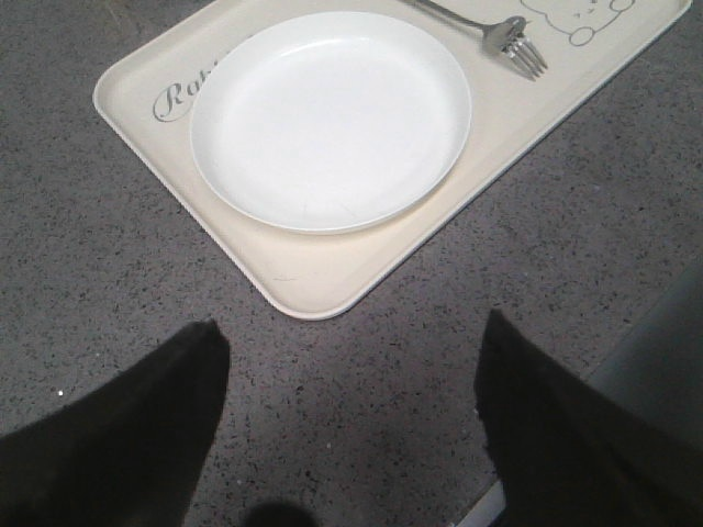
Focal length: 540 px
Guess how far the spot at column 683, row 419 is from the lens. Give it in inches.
10.2 in
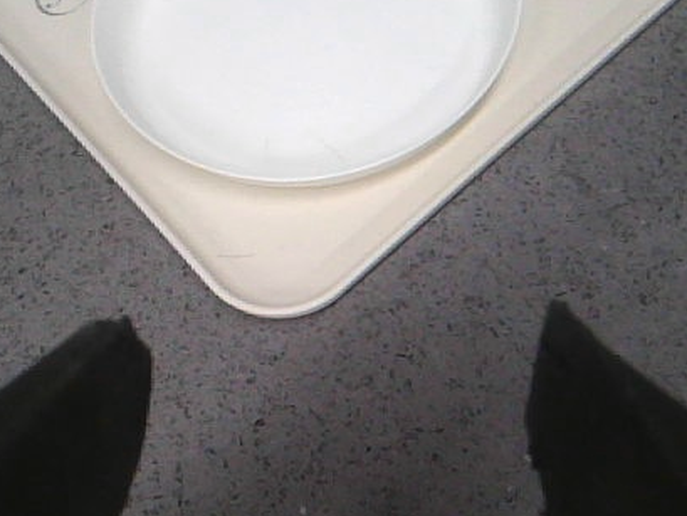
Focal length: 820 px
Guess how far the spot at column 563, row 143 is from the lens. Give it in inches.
12.8 in
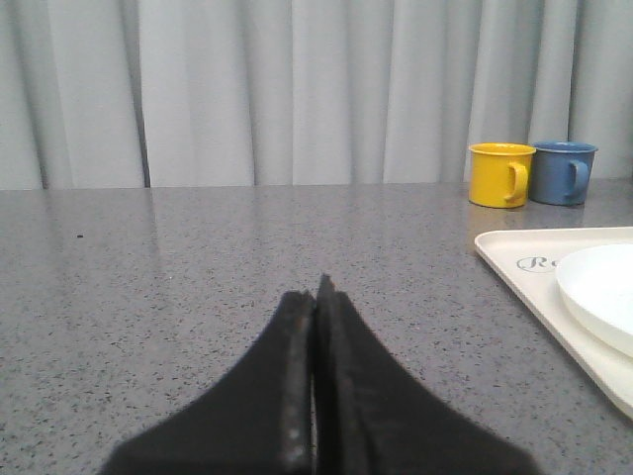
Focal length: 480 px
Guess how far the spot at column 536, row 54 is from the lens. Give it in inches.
26.6 in
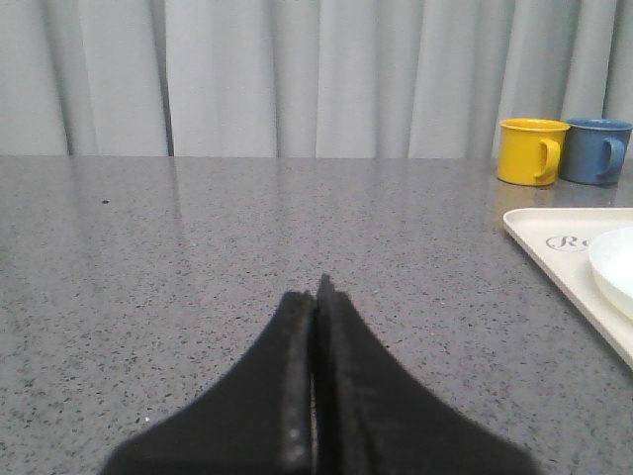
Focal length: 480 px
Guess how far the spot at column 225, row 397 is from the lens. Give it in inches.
2.8 in
